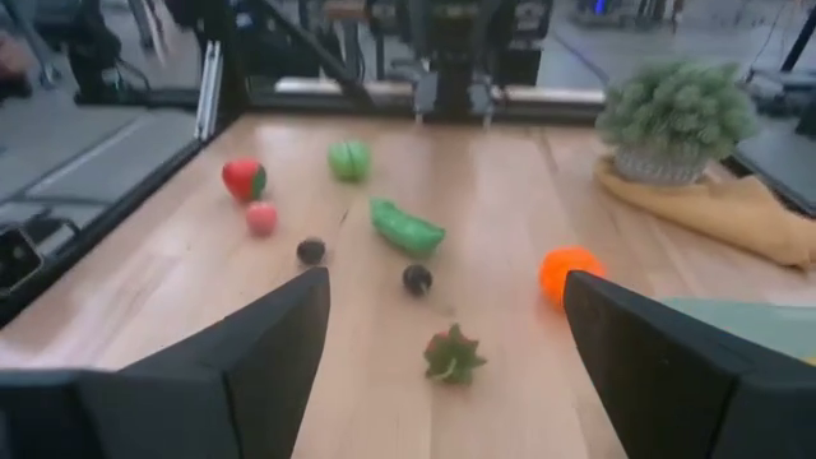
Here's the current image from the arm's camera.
[INFO] the pea pod located at (415, 235) est. width: 3 cm.
[INFO] straight-line distance the pea pod located at (415, 235) to the dark berry located at (417, 279): 5 cm.
[INFO] the pea pod located at (415, 235) z distance from camera: 37 cm.
